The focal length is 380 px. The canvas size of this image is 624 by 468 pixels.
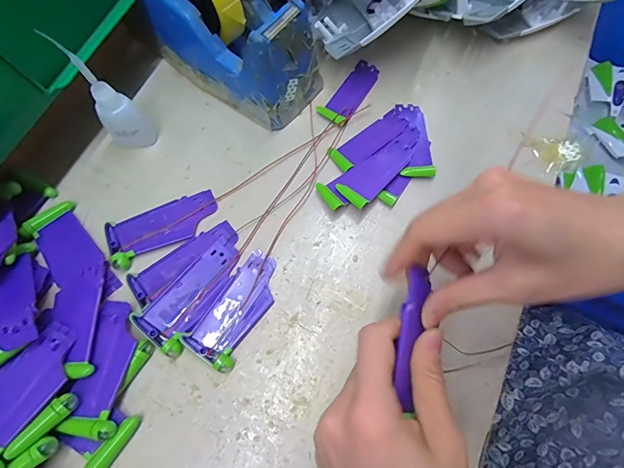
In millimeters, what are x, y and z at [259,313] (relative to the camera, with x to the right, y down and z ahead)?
(-40, 62, 300)

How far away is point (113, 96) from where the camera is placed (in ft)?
1.009

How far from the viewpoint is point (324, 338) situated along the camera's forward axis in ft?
0.969

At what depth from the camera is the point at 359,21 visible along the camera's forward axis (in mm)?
339

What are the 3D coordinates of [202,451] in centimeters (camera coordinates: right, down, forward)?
(-7.6, 15.3, 27.2)

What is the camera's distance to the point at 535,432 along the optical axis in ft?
1.208

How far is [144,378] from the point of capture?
289mm

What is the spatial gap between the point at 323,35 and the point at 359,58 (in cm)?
5.2

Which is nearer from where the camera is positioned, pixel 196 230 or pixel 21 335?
pixel 21 335

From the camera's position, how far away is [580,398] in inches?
14.09

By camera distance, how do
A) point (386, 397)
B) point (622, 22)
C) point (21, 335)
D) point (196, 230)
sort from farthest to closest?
point (622, 22) > point (196, 230) > point (21, 335) > point (386, 397)

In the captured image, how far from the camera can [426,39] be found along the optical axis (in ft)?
1.270

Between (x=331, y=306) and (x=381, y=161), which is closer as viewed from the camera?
(x=331, y=306)

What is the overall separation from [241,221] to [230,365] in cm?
11.6

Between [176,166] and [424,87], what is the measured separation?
24.7 centimetres

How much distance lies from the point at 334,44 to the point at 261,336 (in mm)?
264

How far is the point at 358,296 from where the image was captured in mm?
305

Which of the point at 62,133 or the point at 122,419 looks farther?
the point at 62,133

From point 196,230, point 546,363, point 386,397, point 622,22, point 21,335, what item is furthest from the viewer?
point 622,22

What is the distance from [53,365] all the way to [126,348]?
1.73 inches

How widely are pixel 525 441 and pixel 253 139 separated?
403 mm

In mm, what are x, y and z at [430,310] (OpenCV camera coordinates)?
(67, 43, 208)

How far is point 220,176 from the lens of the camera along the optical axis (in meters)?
0.345
